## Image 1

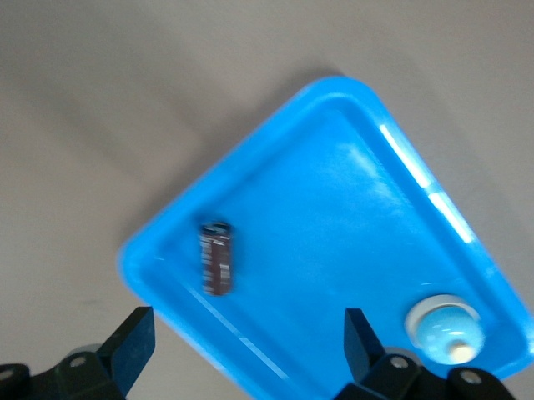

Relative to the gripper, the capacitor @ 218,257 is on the left.
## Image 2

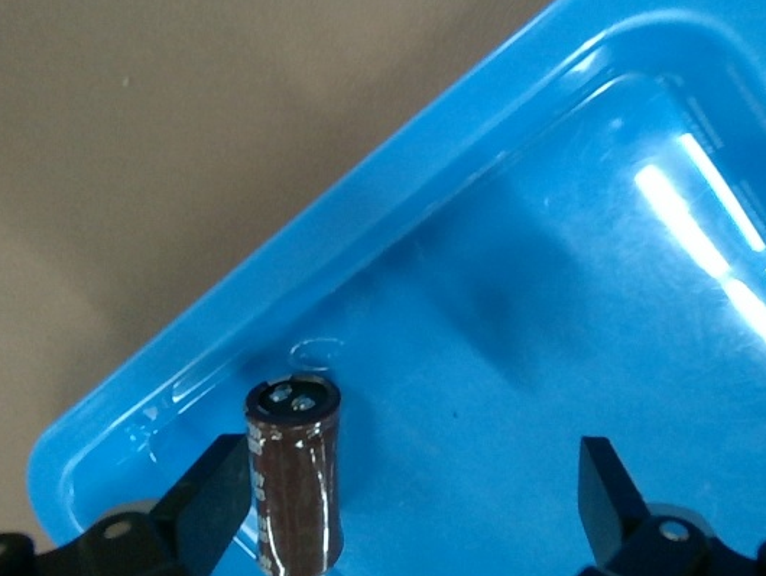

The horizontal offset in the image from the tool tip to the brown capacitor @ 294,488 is 0.037 m to the left.
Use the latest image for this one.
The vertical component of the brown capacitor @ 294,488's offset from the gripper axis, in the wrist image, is 0.010 m down.
